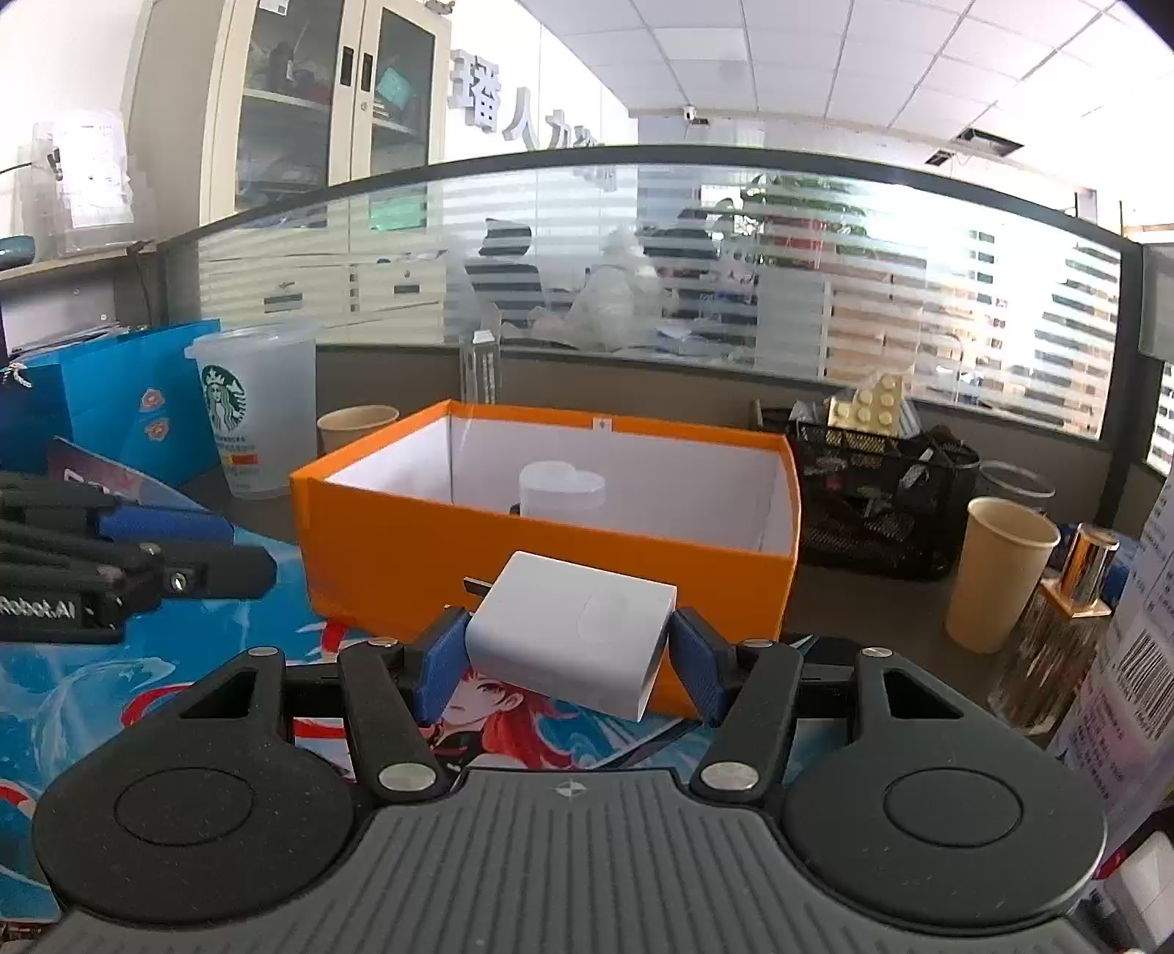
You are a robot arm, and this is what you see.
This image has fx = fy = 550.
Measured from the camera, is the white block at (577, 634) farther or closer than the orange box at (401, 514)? Closer.
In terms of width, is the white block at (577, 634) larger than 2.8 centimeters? Yes.
